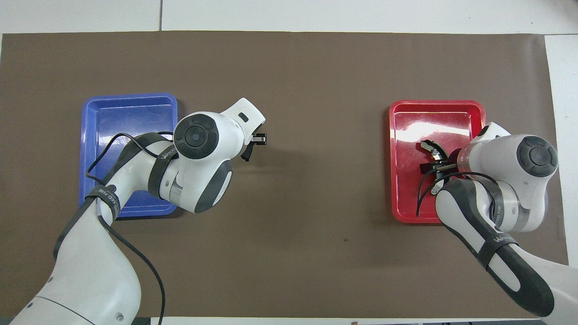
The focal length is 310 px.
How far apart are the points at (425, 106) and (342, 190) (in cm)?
32.7
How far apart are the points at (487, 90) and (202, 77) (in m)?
0.81
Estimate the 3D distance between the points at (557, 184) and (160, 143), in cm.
101.1
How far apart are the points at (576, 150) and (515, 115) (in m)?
0.19
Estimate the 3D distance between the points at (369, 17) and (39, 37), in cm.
97.8
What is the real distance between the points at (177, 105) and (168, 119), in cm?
4.8
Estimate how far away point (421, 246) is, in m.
0.84
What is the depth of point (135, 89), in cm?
88.2
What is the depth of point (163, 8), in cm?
91.6
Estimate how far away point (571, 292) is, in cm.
38.3
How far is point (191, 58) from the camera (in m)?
0.89
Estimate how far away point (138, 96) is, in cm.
85.1
